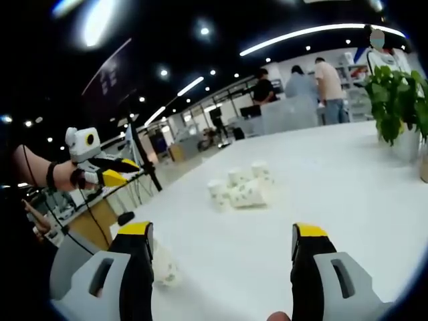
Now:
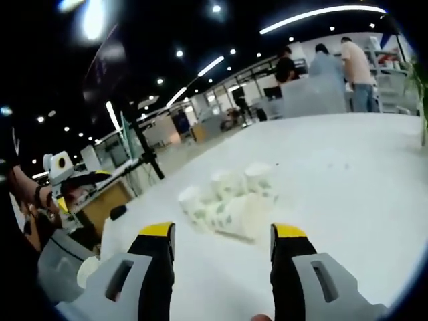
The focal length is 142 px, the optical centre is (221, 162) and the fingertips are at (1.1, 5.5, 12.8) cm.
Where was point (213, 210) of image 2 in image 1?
[237, 190]
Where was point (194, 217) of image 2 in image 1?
[221, 198]
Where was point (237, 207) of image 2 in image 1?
[254, 184]
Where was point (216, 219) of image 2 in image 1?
[240, 194]
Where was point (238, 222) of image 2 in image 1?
[256, 191]
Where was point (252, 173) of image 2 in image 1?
[257, 165]
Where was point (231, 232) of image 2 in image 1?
[250, 203]
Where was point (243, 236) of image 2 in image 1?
[260, 203]
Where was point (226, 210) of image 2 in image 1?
[246, 187]
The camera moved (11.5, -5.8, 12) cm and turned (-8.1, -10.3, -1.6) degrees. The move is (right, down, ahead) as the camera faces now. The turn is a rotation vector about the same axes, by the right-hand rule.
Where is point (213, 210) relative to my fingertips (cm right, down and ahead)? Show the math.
Same point in image 1: (237, 190)
Lens distortion: small
With the camera's turn undone = (237, 190) rotated by (8.1, 10.3, 1.6) degrees = (263, 171)
Parallax in x = 263 - 213 = 50 px
Pixels from centre = 263 - 221 = 42 px
Depth = (focal length * move right - pixels from centre * move ahead) / parallax = (142 * 11.5 - 42 * 12) / 50 = (1633 - 504) / 50 = 1129 / 50 = 22.6 cm
Right of the camera ~ -1.2 cm
Down from the camera ~ 8.0 cm
Offset = (right, down, depth) - fingertips = (-1.2, 8.0, 22.6) - (1.1, 5.5, 12.8) = (-2.3, 2.5, 9.8) cm
Between the fingers? no
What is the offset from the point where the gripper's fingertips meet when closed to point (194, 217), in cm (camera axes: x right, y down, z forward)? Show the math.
Same point in image 1: (221, 198)
Lens distortion: small
With the camera's turn undone = (221, 198) rotated by (8.1, 10.3, 1.6) degrees = (246, 178)
Parallax in x = 246 - 194 = 52 px
Pixels from centre = 246 - 221 = 25 px
Depth = (focal length * move right - pixels from centre * move ahead) / parallax = (142 * 11.5 - 25 * 12) / 52 = (1633 - 300) / 52 = 1333 / 52 = 25.6 cm
Right of the camera ~ -5.2 cm
Down from the camera ~ 10.5 cm
Offset = (right, down, depth) - fingertips = (-5.2, 10.5, 25.6) - (1.1, 5.5, 12.8) = (-6.3, 5.0, 12.8) cm
Between the fingers? no
